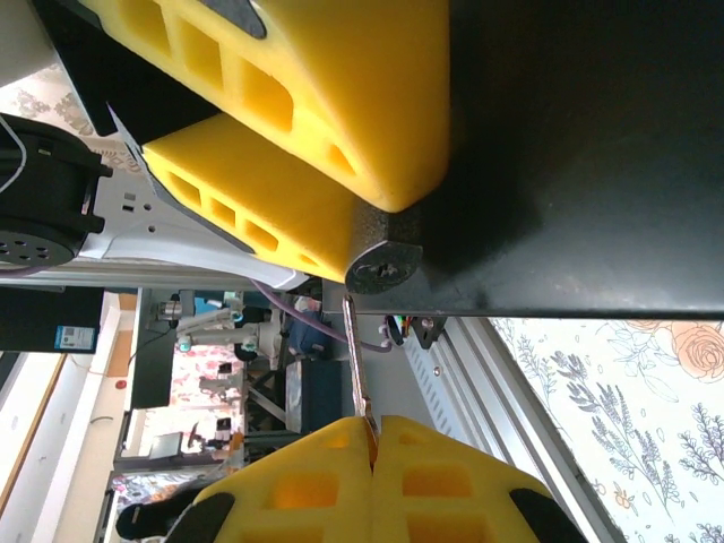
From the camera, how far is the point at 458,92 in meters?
0.085

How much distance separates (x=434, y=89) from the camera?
0.073 m

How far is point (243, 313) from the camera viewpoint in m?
1.472

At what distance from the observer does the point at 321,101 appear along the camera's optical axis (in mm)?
64

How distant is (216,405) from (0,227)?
3655mm

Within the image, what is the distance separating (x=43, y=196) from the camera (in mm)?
303

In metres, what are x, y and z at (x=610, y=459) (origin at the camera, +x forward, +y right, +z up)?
(0.258, 0.145, -0.111)

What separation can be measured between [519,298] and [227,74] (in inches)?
2.34

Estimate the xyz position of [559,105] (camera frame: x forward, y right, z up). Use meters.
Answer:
(0.064, 0.028, 0.024)

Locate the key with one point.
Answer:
(355,362)

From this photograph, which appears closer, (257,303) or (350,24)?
(350,24)

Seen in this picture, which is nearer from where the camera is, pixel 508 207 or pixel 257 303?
pixel 508 207

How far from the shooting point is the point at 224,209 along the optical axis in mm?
116

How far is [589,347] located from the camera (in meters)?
0.276

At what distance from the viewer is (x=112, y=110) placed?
108 millimetres

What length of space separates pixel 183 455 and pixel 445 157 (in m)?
3.831

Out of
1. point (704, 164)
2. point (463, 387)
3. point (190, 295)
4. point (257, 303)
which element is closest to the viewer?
point (704, 164)

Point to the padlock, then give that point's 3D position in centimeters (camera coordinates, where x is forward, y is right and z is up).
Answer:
[382, 258], at (9.1, 0.4, 0.3)

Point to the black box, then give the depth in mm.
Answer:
[588,147], 60 mm

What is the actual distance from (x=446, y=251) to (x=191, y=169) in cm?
6.3
